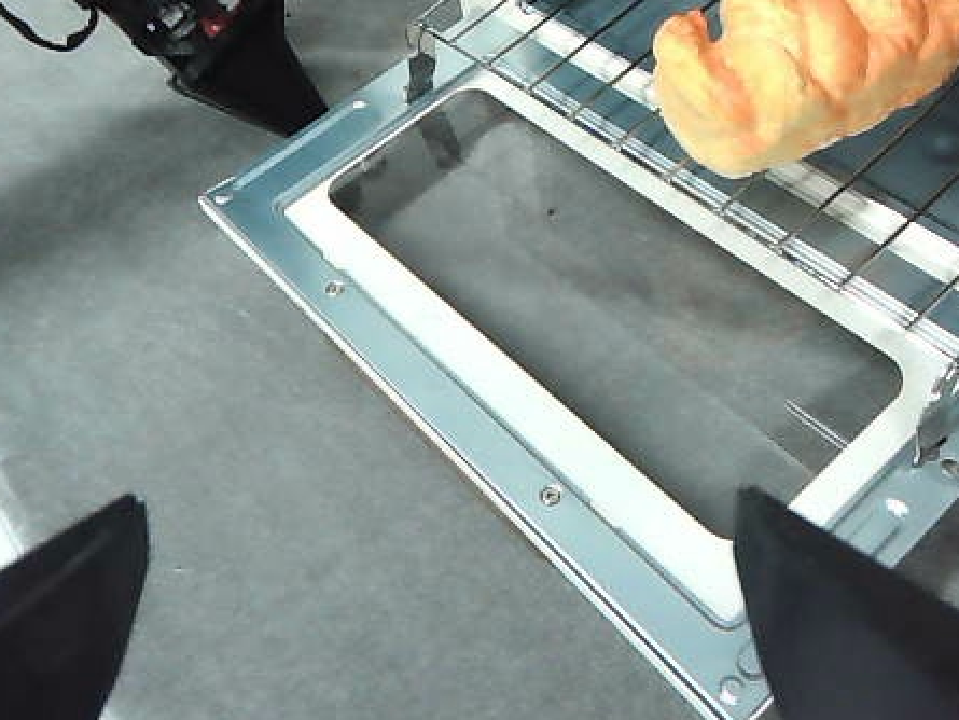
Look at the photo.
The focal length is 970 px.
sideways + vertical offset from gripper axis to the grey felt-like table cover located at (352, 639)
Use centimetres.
It's 3.1 cm left and 16.4 cm down.
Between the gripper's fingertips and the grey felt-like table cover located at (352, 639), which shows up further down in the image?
In the image, the grey felt-like table cover located at (352, 639) appears further down.
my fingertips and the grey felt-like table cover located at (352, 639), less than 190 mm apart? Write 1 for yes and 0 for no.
0
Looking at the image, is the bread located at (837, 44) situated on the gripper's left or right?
right
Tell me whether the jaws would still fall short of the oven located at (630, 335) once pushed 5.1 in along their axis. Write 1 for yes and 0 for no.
1
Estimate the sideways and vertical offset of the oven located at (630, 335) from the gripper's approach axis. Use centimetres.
You'd move 7.7 cm right and 8.7 cm down.
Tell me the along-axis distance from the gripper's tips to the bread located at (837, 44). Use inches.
Something like 8.0 in.
